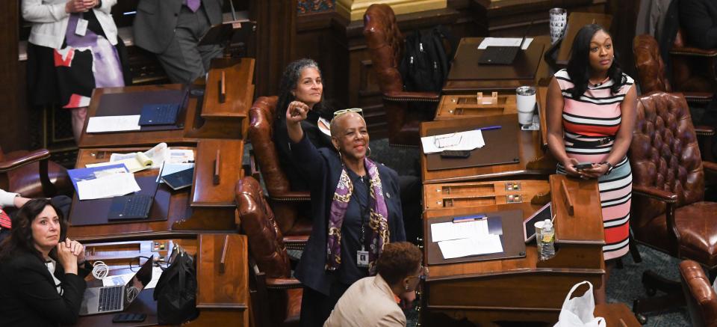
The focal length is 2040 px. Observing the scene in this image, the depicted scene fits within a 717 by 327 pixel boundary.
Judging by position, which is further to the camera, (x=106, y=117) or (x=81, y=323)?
(x=106, y=117)

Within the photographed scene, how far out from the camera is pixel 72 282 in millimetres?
8469

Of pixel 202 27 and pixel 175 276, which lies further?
pixel 202 27

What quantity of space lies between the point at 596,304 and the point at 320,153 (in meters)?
1.54

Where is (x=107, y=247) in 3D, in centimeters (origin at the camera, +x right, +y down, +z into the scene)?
(-116, 39, 941)

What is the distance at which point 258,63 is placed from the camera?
1478 centimetres

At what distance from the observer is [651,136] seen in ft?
35.7

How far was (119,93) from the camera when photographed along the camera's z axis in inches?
472

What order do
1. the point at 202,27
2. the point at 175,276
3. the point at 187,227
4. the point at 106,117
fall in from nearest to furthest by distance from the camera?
the point at 175,276 → the point at 187,227 → the point at 106,117 → the point at 202,27

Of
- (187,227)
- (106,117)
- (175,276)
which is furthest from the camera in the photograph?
(106,117)

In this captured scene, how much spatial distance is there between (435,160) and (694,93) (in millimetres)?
3472

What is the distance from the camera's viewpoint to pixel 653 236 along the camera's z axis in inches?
424

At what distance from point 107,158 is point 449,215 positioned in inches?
93.6

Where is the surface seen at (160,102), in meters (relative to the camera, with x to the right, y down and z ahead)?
(-1.15, -0.36, 11.87)

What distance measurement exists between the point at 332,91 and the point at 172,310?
7.39 meters

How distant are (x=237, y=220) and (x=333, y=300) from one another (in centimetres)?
147

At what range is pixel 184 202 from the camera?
397 inches

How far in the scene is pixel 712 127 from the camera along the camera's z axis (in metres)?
12.3

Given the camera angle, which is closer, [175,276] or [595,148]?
[175,276]

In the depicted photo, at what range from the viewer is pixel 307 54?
595 inches

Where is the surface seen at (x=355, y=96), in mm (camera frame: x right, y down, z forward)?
(-19, -496, 15016)

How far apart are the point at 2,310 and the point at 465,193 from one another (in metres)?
2.61

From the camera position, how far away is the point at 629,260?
467 inches
